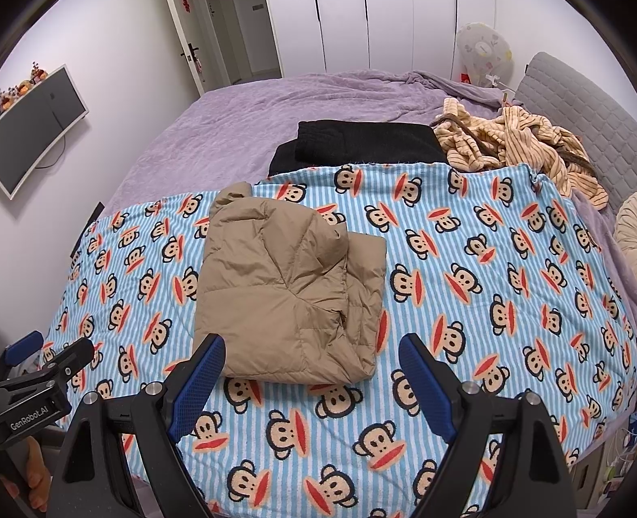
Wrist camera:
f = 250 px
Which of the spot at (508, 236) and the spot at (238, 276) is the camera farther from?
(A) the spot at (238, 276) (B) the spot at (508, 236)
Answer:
B
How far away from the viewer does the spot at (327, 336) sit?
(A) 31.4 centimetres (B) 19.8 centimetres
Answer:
A
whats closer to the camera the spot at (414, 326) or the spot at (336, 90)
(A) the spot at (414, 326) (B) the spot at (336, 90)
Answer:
A
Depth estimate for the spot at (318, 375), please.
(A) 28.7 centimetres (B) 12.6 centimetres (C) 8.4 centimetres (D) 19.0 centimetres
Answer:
A
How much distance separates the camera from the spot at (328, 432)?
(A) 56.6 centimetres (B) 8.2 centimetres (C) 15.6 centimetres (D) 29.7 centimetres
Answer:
D
